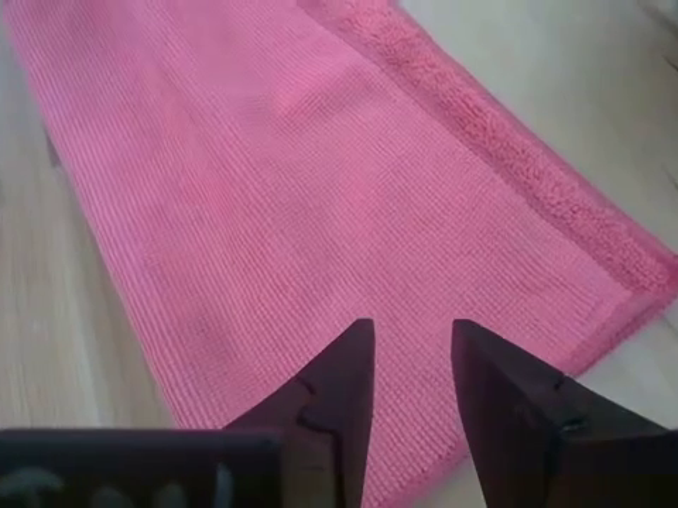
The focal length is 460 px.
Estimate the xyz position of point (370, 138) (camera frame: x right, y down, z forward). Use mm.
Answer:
(13, -46, 184)

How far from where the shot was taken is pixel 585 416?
0.193 ft

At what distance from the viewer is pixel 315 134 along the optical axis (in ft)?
0.625

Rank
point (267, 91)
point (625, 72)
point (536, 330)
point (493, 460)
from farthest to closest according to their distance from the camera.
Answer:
point (267, 91)
point (625, 72)
point (536, 330)
point (493, 460)

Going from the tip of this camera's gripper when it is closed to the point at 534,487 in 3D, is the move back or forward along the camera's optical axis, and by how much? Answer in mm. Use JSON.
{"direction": "back", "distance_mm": 46}

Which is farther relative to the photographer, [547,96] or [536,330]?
[547,96]

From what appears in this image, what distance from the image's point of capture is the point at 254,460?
0.117 feet

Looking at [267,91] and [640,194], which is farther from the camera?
[267,91]

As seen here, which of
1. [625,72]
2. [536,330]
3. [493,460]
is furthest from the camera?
[625,72]

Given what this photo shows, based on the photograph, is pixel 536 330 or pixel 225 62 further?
pixel 225 62

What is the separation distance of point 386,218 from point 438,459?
84 mm

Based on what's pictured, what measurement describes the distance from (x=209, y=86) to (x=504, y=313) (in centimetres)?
16.1

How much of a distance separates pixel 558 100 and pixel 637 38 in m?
0.044

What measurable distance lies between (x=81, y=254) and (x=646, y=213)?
0.215 metres

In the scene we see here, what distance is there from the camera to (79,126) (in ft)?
0.720

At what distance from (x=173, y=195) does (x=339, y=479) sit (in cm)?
16.0

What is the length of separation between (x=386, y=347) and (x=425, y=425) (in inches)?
1.08

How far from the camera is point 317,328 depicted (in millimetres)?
161

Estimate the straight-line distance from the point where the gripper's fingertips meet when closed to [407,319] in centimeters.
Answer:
4.7

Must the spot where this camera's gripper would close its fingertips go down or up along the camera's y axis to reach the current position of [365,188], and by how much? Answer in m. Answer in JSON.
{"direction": "up", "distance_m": 0.044}

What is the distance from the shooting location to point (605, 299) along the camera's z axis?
0.470 feet

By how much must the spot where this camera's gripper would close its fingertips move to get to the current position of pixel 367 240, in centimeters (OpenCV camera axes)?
(-0.7, -2.4, 6.0)

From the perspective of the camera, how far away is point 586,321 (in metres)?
0.142

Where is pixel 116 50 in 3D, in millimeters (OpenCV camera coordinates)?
(-110, -101, 234)

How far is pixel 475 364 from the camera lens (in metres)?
0.085

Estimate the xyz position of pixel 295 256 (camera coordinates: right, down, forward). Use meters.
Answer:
(-0.016, 0.001, 0.172)

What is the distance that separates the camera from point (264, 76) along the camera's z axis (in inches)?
8.18
